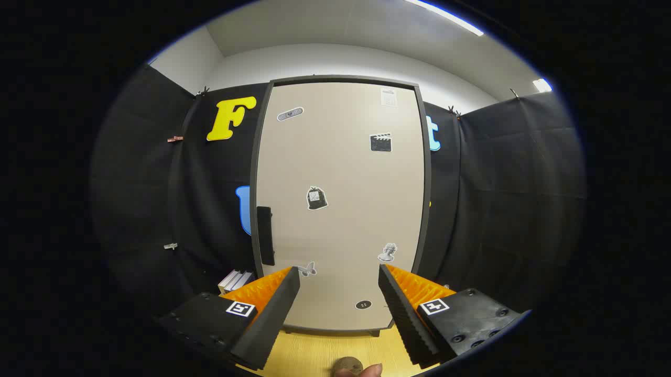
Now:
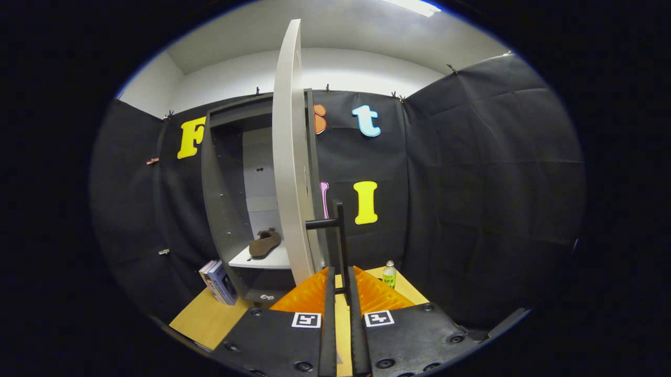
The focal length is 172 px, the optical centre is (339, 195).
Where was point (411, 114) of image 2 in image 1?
[468, 133]
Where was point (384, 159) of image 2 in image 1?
[440, 176]
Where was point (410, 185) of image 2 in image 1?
[459, 206]
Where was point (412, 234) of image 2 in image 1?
[450, 256]
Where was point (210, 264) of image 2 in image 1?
[233, 275]
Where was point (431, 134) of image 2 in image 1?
[488, 157]
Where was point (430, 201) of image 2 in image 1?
[477, 225]
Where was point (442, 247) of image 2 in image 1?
[479, 272]
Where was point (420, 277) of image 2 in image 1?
hidden
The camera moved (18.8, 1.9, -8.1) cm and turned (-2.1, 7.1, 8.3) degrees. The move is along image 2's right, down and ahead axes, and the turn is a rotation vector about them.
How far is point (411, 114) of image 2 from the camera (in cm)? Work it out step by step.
In image 1: (468, 133)
Lens distortion: too large to triangulate
Depth by eye ~ 103.9 cm
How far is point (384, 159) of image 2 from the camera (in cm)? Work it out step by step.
In image 1: (440, 176)
Lens distortion: too large to triangulate
Depth by eye ~ 110.3 cm
